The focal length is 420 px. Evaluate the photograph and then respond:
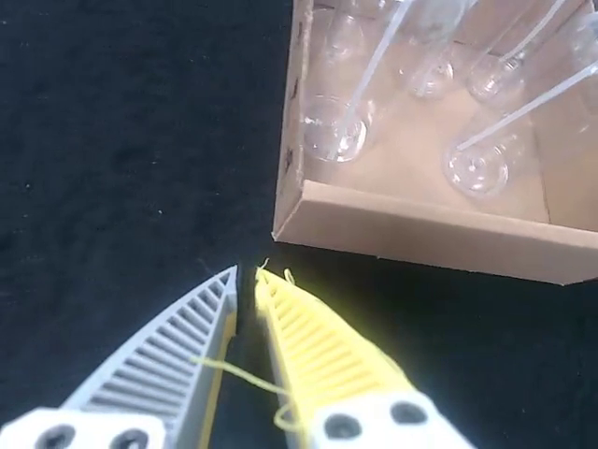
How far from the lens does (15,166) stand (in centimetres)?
17.9

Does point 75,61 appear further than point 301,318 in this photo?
Yes

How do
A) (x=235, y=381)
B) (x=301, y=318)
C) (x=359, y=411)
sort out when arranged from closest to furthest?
(x=359, y=411) → (x=301, y=318) → (x=235, y=381)

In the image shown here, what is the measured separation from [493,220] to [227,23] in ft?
0.568

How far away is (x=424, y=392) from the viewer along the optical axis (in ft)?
0.576

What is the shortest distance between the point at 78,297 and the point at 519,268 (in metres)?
0.183

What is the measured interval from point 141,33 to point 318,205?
5.82 inches

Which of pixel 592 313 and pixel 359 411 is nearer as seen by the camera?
pixel 359 411

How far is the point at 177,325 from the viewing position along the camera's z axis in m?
0.103

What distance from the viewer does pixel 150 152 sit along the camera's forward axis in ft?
0.634

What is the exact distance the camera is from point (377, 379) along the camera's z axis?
87 mm

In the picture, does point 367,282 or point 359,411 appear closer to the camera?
point 359,411

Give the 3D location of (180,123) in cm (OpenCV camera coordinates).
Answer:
(-5.1, -4.6, 20.2)

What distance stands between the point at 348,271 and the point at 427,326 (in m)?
0.041

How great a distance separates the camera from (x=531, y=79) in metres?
0.248

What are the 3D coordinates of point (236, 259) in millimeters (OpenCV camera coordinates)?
(-22, 17, 181)

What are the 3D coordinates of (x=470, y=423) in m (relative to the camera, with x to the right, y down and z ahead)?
(0.075, 0.084, 0.176)

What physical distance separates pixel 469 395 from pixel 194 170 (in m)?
0.154

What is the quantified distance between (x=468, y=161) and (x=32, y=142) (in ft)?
0.685

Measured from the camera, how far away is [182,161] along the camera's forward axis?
0.639ft

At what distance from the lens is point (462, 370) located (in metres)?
0.183

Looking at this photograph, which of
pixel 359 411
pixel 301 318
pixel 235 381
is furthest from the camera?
pixel 235 381

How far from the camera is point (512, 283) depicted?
20.3 cm
